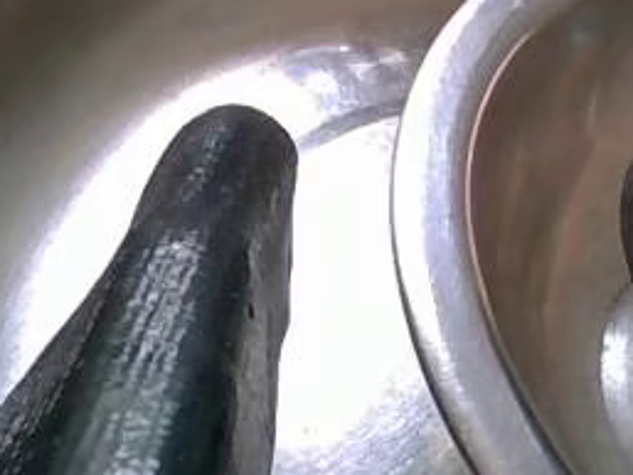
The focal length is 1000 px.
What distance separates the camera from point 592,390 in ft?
0.430

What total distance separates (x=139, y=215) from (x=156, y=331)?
0.056 feet

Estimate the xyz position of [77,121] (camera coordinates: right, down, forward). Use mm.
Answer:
(-38, -19, 156)

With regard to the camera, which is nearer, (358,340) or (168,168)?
(168,168)

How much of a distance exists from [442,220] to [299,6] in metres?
0.084

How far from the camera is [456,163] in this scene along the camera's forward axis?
108 mm

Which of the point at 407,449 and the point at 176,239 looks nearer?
the point at 176,239

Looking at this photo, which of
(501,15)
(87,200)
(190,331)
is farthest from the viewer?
(87,200)

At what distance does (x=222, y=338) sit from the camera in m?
0.067

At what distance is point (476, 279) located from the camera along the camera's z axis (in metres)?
0.100

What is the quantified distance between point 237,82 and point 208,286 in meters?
0.103

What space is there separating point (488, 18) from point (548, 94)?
0.050 ft

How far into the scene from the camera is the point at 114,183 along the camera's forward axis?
6.05 inches

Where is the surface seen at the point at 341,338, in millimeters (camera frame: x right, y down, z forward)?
(3, 14, 140)

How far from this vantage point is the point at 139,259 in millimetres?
72

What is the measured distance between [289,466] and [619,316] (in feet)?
0.161

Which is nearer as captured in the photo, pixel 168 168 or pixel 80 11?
pixel 168 168

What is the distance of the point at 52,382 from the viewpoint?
64 mm

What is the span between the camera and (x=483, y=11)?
12.0cm

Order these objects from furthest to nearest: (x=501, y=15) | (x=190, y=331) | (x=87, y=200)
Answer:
(x=87, y=200), (x=501, y=15), (x=190, y=331)

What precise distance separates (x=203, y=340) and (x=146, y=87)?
0.104m

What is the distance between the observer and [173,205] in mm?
79

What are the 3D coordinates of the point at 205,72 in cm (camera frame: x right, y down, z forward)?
(-1.9, -2.8, 16.7)
